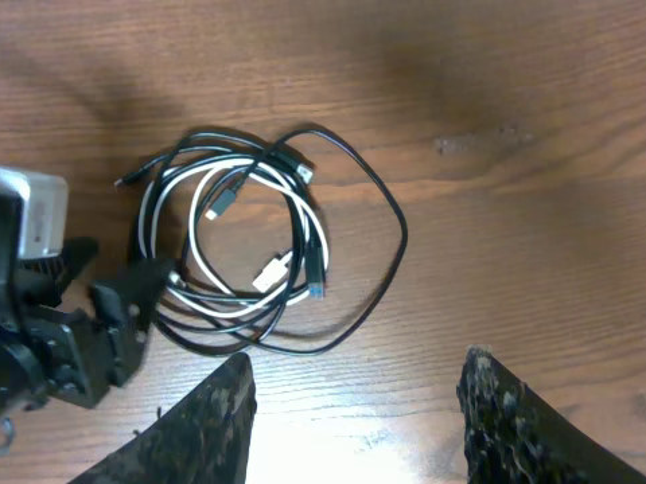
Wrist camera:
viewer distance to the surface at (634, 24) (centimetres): 35.4
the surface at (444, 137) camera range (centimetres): 35.0
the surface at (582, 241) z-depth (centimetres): 34.8
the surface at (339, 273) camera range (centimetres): 34.6
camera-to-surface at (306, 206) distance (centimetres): 33.7
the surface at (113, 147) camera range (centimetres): 34.9
